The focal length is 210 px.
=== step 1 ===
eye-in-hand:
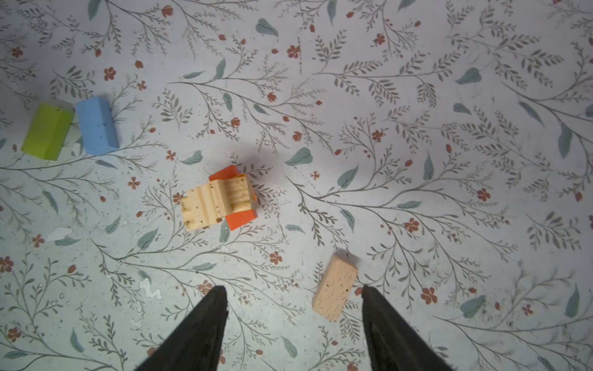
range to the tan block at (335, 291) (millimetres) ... 226
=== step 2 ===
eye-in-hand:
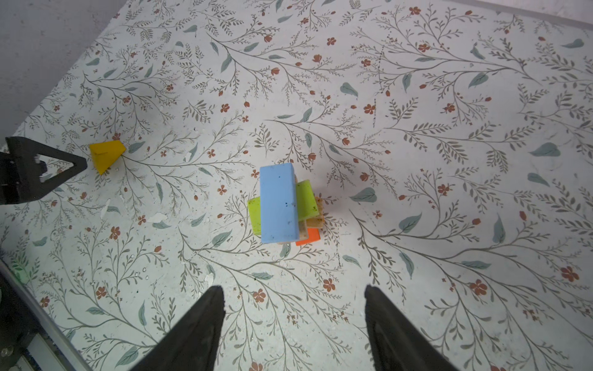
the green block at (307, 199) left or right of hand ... right
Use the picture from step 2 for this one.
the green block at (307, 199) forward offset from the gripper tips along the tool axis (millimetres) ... 94
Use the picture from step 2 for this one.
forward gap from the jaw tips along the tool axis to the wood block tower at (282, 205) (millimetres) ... 80
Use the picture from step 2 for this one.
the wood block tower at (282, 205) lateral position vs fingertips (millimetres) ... 8 to the left
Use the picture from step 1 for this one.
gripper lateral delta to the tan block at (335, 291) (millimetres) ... 47 to the right
